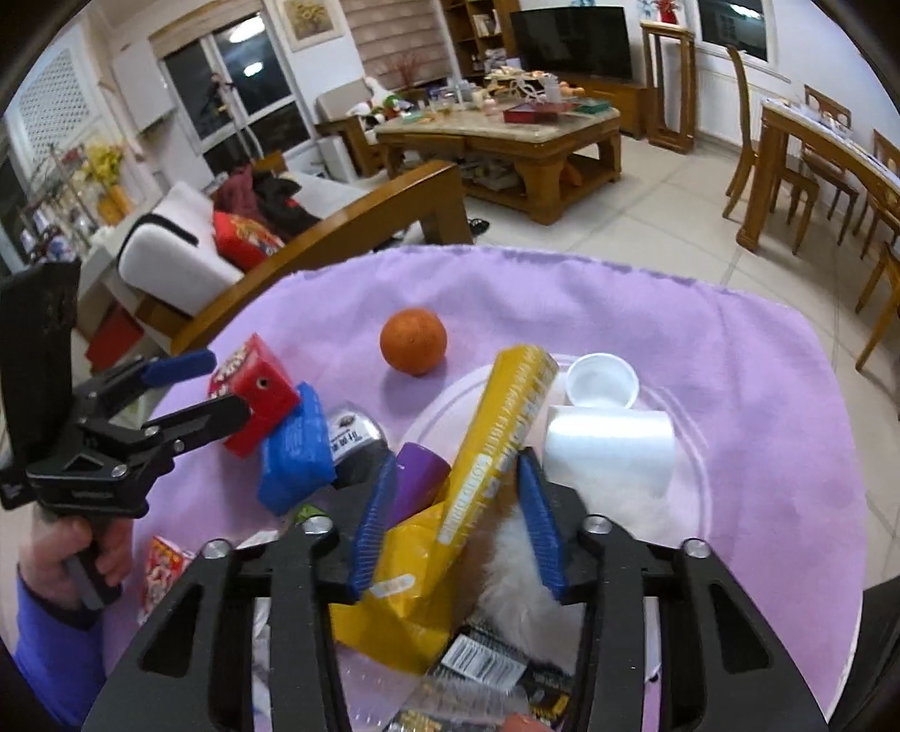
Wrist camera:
Comparing how far the wooden sofa armrest at (429,194) and the orange ball are from the camera, the farther is the wooden sofa armrest.
The camera's distance to the purple cloth at (742,362) comes out to 15 cm.
The true width of the orange ball is 4 cm.
